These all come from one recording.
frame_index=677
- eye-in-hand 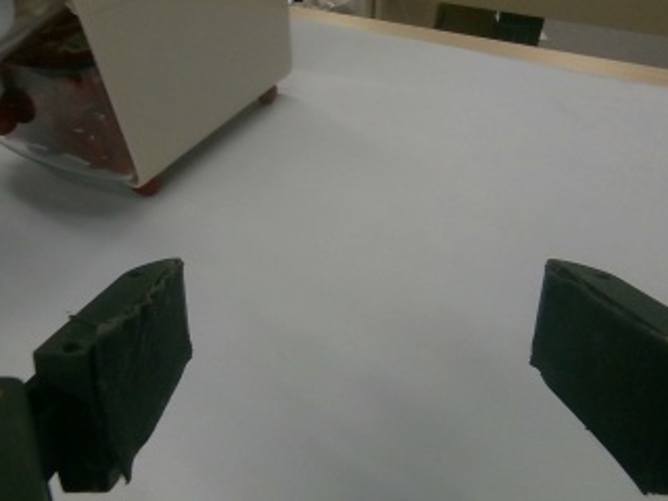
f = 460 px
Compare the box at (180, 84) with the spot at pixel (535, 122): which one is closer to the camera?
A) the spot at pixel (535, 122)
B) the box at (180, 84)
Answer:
B) the box at (180, 84)
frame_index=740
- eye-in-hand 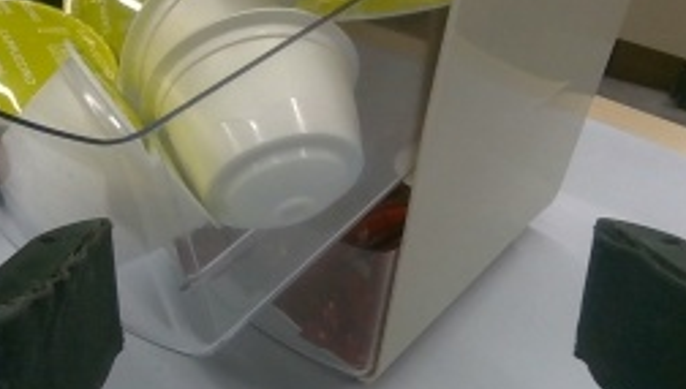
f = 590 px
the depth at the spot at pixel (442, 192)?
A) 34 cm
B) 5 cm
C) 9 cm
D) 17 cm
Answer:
D) 17 cm
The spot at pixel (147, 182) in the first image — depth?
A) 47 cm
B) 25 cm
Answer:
B) 25 cm
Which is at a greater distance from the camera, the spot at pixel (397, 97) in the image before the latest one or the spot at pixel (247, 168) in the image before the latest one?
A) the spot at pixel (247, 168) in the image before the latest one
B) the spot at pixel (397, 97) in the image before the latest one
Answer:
B) the spot at pixel (397, 97) in the image before the latest one
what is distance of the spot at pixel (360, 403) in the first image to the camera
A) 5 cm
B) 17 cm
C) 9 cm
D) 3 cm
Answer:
B) 17 cm
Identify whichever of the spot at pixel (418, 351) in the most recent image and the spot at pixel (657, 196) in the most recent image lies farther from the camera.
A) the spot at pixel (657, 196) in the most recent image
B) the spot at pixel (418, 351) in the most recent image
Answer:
A) the spot at pixel (657, 196) in the most recent image
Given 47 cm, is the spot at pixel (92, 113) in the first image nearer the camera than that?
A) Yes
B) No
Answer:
A) Yes
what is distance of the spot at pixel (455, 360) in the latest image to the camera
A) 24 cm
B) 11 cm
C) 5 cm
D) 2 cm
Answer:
A) 24 cm
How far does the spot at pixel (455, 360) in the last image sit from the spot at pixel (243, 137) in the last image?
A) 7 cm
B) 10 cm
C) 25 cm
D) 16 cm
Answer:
D) 16 cm
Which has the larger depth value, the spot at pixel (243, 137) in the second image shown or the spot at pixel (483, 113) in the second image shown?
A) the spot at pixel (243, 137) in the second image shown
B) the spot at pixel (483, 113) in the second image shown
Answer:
B) the spot at pixel (483, 113) in the second image shown
